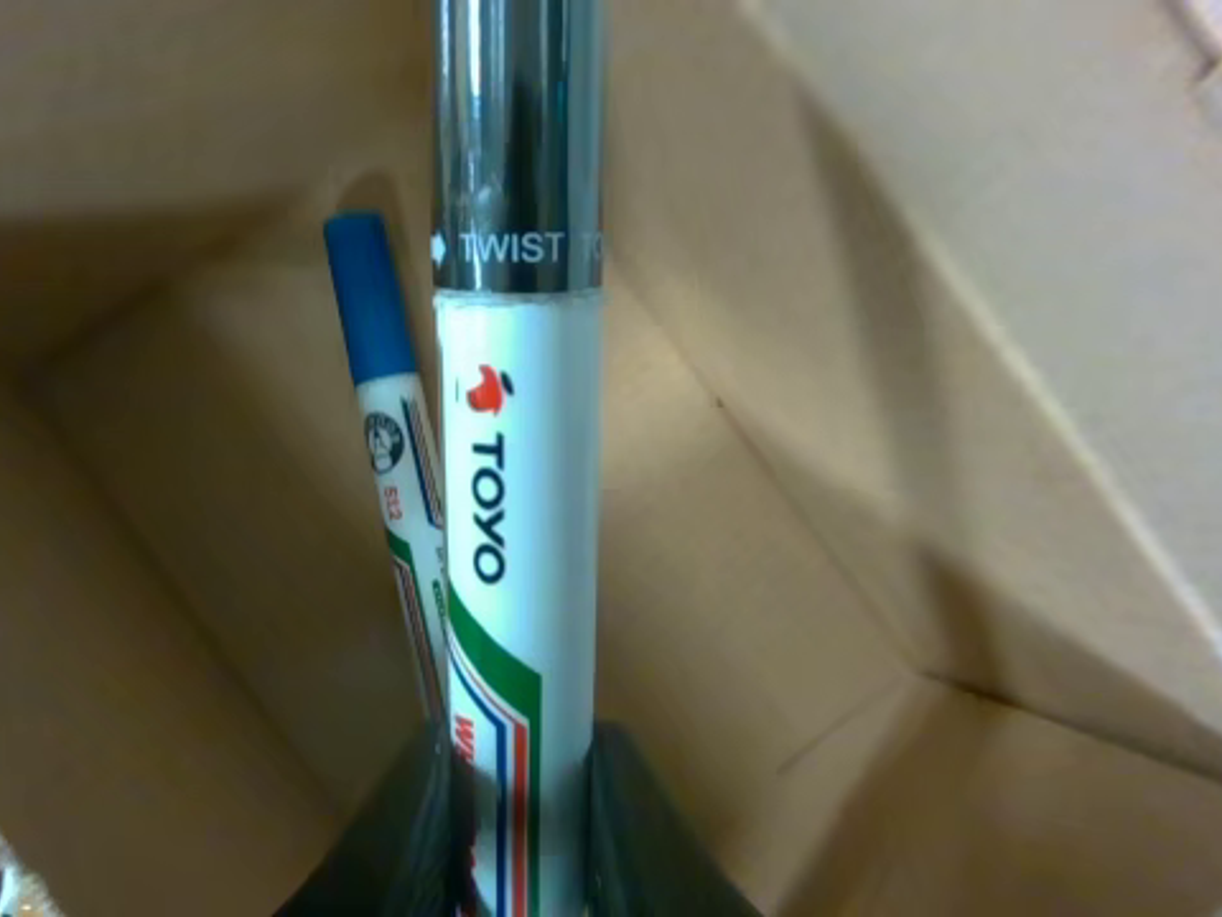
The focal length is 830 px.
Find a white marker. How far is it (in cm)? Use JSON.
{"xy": [518, 49], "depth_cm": 6.7}
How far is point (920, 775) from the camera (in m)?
0.176
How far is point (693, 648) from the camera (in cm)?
20.3
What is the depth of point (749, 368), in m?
0.177
